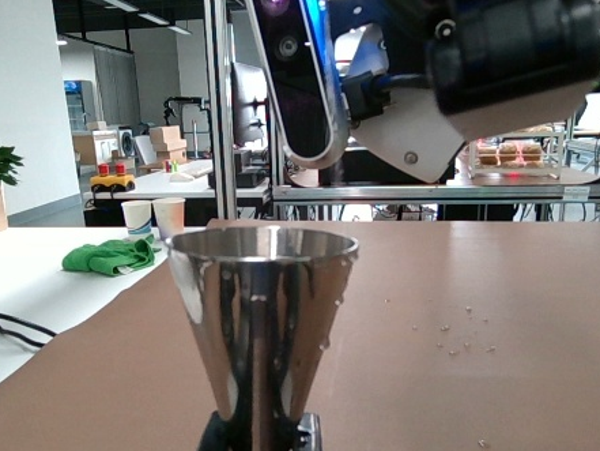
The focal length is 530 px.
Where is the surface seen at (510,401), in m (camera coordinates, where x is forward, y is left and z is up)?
(0.476, -0.195, -0.162)

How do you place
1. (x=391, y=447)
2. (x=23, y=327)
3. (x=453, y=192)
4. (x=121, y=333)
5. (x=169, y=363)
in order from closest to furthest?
(x=391, y=447), (x=169, y=363), (x=121, y=333), (x=23, y=327), (x=453, y=192)

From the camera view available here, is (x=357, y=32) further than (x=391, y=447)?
No

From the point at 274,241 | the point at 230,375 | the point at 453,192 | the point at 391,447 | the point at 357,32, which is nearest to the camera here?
the point at 230,375

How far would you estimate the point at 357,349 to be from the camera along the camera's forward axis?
0.590 meters

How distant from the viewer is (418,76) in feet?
0.694

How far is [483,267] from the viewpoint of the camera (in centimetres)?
88.5

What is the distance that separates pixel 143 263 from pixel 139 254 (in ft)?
0.096

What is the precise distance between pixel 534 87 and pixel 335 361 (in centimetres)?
44.8

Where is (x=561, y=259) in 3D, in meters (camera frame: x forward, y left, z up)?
(0.916, -0.455, -0.060)

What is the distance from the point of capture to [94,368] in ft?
1.843

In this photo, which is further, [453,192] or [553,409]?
[453,192]

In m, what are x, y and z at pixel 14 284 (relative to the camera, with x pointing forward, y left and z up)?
(0.897, 0.493, -0.101)

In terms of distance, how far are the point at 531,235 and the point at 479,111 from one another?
3.374ft

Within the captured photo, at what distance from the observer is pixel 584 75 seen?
0.511 ft

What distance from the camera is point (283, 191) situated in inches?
73.87

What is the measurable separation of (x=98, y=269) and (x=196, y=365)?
464mm

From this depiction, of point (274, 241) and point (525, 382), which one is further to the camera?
point (525, 382)

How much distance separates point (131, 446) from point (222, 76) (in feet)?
3.156

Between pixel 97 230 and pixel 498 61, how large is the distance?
1.275m

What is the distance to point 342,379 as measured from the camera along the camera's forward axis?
524 millimetres

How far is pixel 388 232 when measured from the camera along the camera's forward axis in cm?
116.0

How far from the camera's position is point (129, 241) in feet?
3.424
